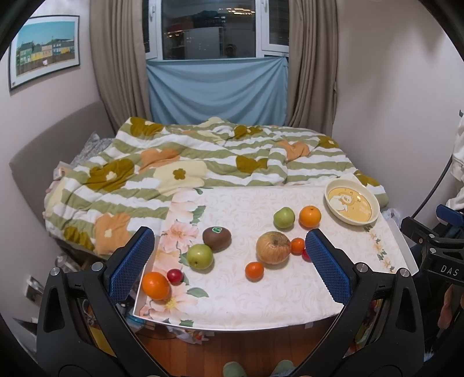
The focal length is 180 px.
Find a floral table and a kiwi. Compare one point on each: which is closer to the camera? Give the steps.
Floral table: at (261, 302), depth ≈ 27.6 cm
Kiwi: at (217, 238), depth ≈ 36.5 cm
Comparison: 27.6 < 36.5
Closer to the camera: floral table
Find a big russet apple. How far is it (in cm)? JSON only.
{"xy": [273, 247], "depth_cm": 31.8}
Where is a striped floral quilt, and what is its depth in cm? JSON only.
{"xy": [203, 162], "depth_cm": 93.5}
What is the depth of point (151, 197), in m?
0.791
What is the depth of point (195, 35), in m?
1.214
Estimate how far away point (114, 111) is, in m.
1.324
